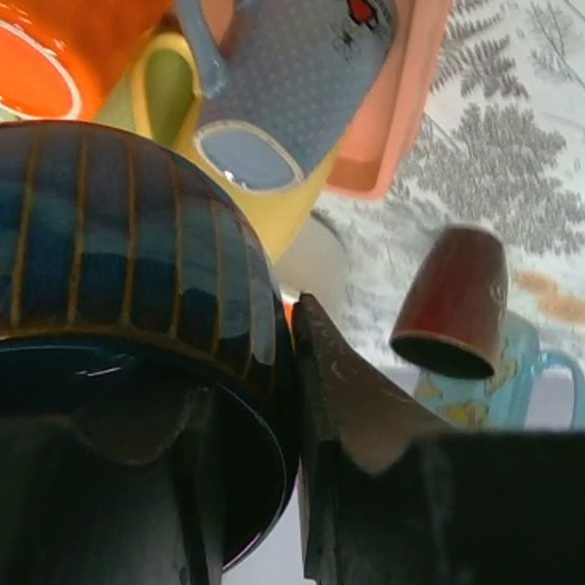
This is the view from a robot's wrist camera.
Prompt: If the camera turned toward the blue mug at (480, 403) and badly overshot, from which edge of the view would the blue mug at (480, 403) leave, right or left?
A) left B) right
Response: A)

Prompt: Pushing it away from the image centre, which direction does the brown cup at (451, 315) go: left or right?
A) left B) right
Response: B)

